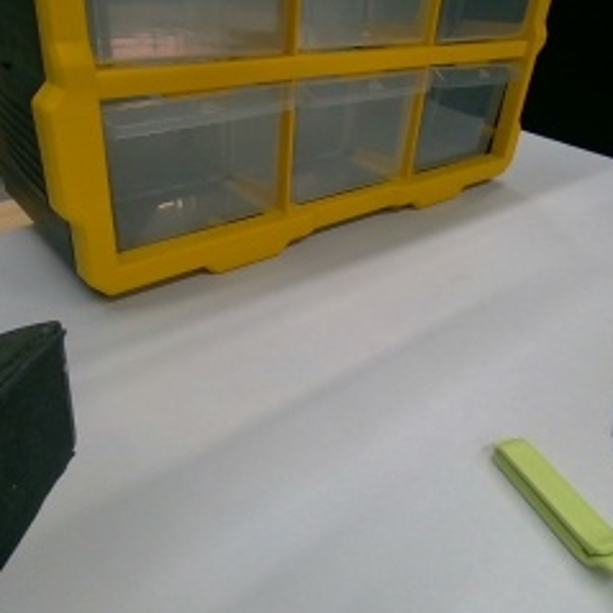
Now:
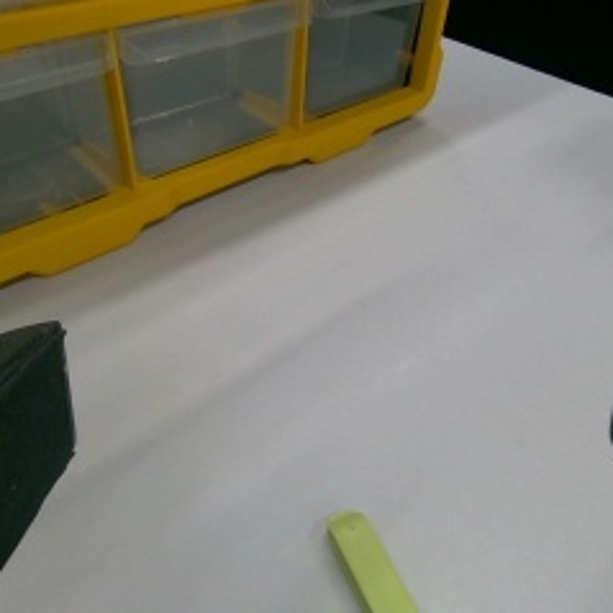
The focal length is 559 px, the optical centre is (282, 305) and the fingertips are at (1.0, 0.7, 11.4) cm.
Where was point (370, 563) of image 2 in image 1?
[540, 469]
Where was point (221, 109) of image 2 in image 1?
[335, 163]
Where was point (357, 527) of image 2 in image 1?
[522, 446]
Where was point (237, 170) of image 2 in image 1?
[360, 205]
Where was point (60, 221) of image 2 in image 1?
[228, 229]
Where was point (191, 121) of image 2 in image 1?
[310, 173]
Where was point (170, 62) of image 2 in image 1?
[324, 112]
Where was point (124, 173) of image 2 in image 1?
[280, 196]
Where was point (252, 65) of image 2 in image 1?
[365, 129]
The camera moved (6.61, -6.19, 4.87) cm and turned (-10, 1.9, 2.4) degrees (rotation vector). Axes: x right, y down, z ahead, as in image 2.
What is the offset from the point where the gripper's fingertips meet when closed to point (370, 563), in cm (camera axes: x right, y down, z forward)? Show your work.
Match in image 1: (540, 469)
Lens distortion: small
With the camera's turn undone = (540, 469) rotated by (10, -1.9, -2.4) degrees = (514, 356)
Shift in y = 356 − 563 = -207 px
Pixels from centre = 356 − 305 = 51 px
Depth = (focal length × move down − pixels from centre × move ahead) / shift = (559 × (-6.19) − 51 × 4.87) / (-207) = (-3460.21 − 248.37) / (-207) = -3708.58 / (-207) = 17.9 cm
Right of the camera = (x − centre x) × depth / focal length = (370 − 282) × 17.9 / 559 = 2.8 cm
Down from the camera = (y − centre y) × depth / focal length = (563 − 305) × 17.9 / 559 = 8.3 cm
Offset = (right, down, depth) − fingertips = (2.8, 8.3, 17.9) − (1.0, 0.7, 11.4) = (1.8, 7.6, 6.5) cm
Would the fingertips close on that exact spot? no
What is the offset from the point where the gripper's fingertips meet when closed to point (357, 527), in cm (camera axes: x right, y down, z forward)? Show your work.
Match in image 1: (522, 446)
Lens distortion: small
With the camera's turn undone = (522, 446) rotated by (10, -1.9, -2.4) degrees = (498, 335)
Shift in y = 335 − 527 = -192 px
Pixels from centre = 335 − 305 = 30 px
Depth = (focal length × move down − pixels from centre × move ahead) / shift = (559 × (-6.19) − 30 × 4.87) / (-192) = (-3460.21 − 146.1) / (-192) = -3606.31 / (-192) = 18.8 cm
Right of the camera = (x − centre x) × depth / focal length = (357 − 282) × 18.8 / 559 = 2.5 cm
Down from the camera = (y − centre y) × depth / focal length = (527 − 305) × 18.8 / 559 = 7.5 cm
Offset = (right, down, depth) − fingertips = (2.5, 7.5, 18.8) − (1.0, 0.7, 11.4) = (1.5, 6.8, 7.4) cm
Would the fingertips close on that exact spot? no
